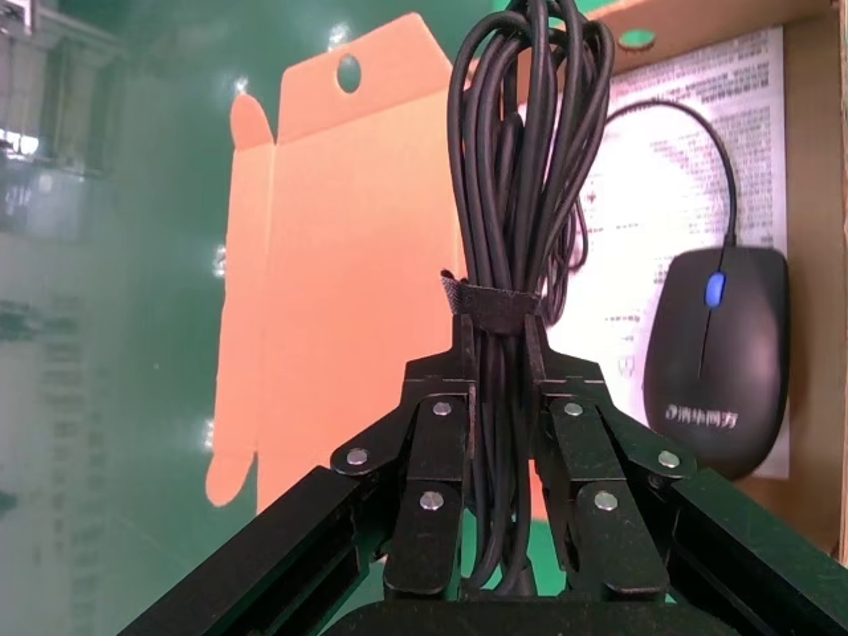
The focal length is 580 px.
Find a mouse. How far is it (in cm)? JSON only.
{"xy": [717, 359], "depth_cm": 25.5}
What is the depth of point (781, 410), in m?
0.24
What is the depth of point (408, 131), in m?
0.40
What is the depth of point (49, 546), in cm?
80.7
